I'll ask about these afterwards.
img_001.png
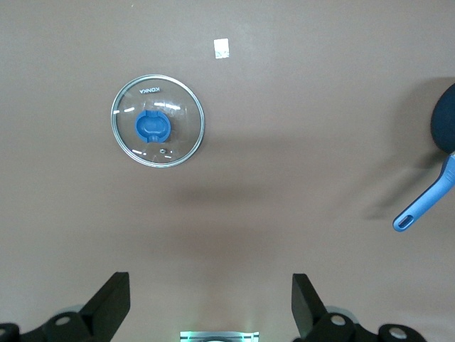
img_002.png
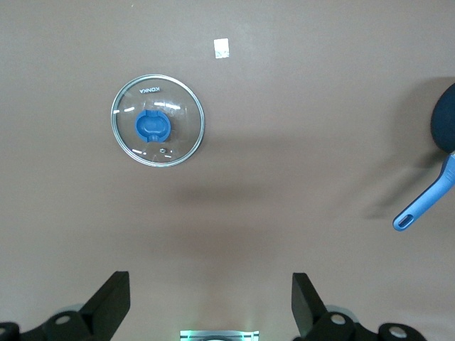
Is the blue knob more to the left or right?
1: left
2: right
1

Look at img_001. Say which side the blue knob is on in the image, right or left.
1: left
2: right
1

